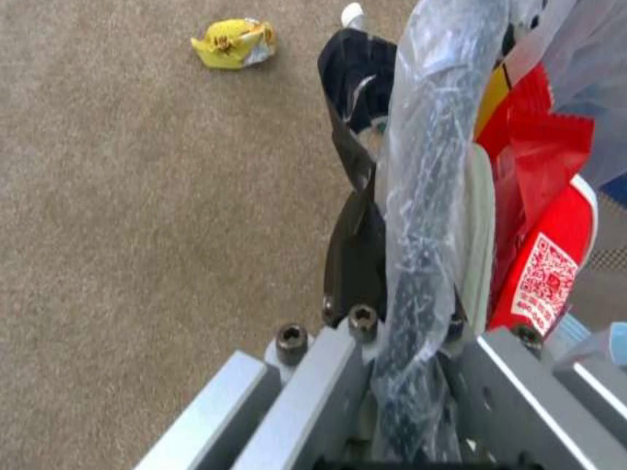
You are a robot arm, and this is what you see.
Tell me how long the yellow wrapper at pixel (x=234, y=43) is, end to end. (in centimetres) 9.4 cm
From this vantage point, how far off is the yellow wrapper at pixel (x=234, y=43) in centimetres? 42.0 cm
